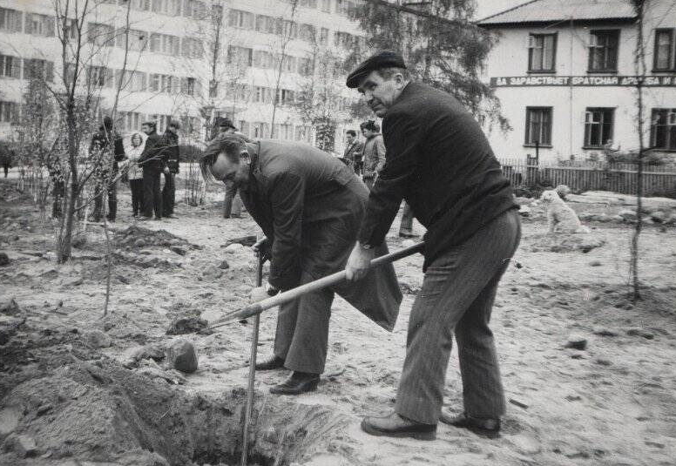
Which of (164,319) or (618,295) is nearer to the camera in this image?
(164,319)

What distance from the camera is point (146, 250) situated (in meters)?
9.27

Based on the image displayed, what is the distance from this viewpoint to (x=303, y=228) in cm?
429

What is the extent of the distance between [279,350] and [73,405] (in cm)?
153

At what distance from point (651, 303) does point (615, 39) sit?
24406 mm

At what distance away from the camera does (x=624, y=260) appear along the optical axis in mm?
9955

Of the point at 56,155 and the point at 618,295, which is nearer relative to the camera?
the point at 618,295

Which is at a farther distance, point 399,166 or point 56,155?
point 56,155

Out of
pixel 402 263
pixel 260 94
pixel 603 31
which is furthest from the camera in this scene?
pixel 260 94

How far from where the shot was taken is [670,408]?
4321 millimetres

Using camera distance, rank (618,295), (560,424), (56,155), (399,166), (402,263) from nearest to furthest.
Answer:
(399,166)
(560,424)
(618,295)
(402,263)
(56,155)

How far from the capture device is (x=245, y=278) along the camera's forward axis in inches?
311

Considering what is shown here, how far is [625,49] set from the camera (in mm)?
28037

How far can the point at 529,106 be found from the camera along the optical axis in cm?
2931

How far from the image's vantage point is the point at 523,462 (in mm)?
3297

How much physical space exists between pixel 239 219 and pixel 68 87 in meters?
7.08

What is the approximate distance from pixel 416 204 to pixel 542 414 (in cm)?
158

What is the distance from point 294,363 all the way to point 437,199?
57.3 inches

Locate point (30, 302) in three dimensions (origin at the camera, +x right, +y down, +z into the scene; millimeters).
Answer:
(-2773, 628, 6230)

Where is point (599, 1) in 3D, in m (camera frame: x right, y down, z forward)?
(10.57, -9.36, 27.91)

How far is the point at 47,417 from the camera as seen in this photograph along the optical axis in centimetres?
334

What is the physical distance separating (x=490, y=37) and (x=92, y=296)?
24.5 m

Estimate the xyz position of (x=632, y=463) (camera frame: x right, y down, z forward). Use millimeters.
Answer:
(1441, 1131, 3386)
